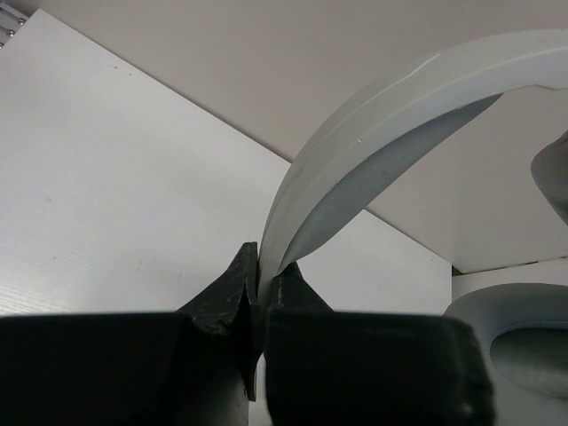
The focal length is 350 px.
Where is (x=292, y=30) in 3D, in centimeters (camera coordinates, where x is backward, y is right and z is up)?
(-48.5, 1.2, 26.0)

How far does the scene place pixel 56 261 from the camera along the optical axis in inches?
18.51

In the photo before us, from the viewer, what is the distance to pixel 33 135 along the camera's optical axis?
0.496 meters

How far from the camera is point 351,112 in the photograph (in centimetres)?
9.9

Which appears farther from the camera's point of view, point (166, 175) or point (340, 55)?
point (166, 175)

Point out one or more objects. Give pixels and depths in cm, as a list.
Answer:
- padded ear cup (522, 325): 16.5 cm
- pale headband (373, 133): 8.7 cm

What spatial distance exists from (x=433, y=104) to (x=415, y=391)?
0.071 metres

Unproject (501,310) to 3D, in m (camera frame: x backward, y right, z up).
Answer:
(-0.175, 0.110, -0.048)

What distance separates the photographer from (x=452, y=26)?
0.427 meters

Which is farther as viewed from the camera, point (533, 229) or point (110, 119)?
point (533, 229)

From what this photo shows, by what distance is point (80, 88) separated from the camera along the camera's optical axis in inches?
21.76

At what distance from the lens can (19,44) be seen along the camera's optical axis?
0.520m

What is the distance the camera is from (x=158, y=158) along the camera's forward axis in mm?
594

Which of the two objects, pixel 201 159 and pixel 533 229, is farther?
pixel 533 229

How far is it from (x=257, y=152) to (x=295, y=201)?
634mm

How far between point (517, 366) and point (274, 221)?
0.428ft

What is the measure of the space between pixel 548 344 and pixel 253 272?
0.142 m

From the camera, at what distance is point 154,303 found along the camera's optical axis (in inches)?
20.73
